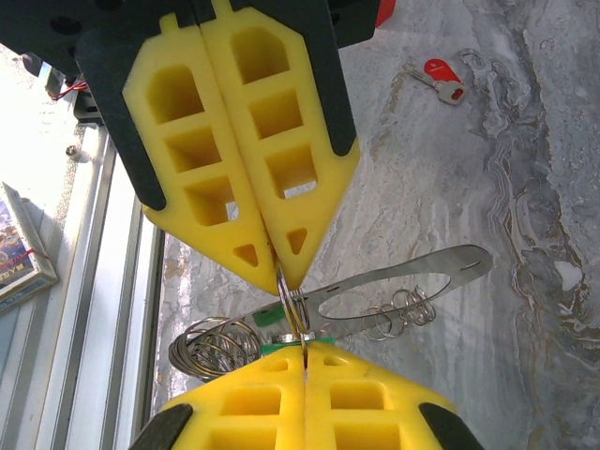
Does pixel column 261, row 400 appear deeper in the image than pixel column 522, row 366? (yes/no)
no
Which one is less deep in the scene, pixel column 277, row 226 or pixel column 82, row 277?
pixel column 277, row 226
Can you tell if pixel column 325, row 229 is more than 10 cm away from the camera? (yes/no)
no
